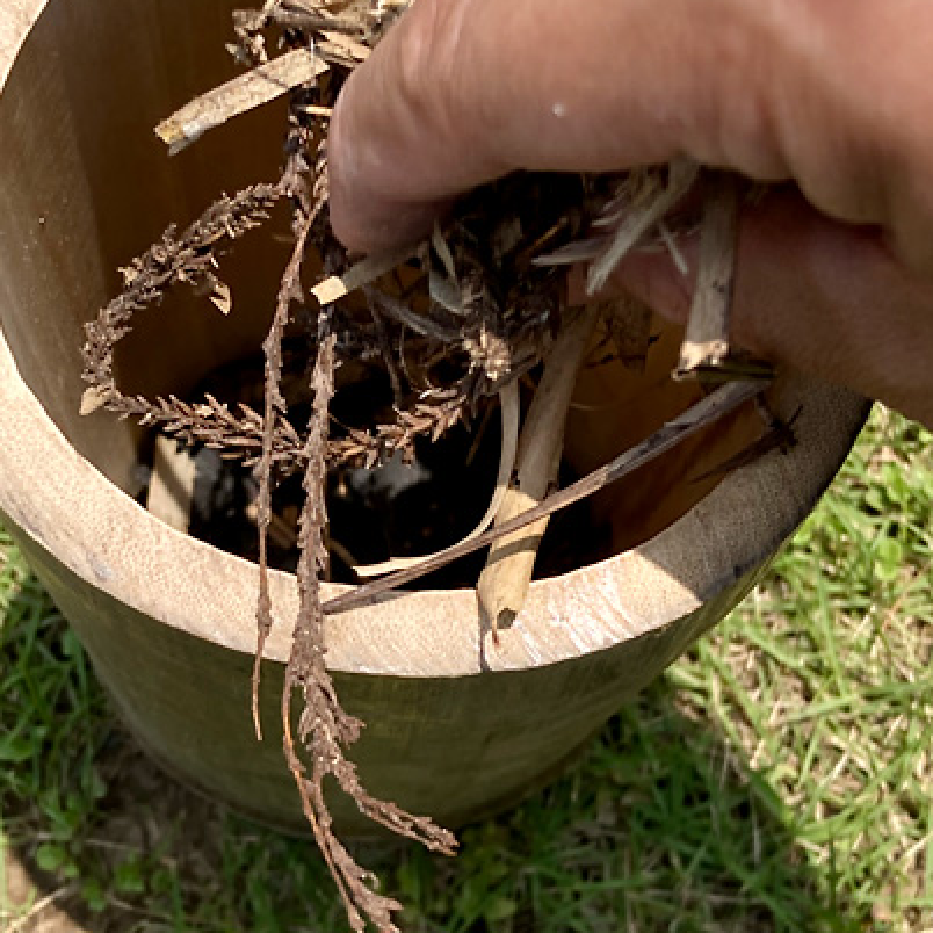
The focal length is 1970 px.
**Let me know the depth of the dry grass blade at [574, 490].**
approximately 37.6 centimeters

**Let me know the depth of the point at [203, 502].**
approximately 53.0 centimeters

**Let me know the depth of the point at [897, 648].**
approximately 57.7 centimeters

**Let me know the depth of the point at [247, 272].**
approximately 51.1 centimeters

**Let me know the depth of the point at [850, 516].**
approximately 58.8 centimeters

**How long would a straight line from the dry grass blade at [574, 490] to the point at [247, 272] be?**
approximately 15.6 centimeters

